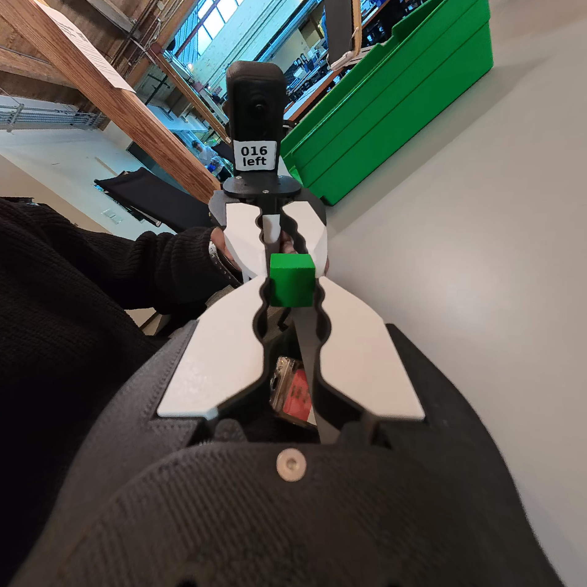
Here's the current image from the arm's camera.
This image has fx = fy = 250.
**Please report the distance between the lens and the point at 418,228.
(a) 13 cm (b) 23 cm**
b

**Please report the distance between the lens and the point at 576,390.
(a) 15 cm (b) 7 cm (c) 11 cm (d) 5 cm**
c

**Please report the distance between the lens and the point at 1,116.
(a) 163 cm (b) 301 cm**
b

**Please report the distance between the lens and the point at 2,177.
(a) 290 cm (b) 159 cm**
a

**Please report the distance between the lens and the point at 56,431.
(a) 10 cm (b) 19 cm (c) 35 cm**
b

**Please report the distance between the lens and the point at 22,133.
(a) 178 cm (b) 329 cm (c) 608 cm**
b

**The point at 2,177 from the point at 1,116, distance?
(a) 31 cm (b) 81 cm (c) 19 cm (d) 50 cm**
b

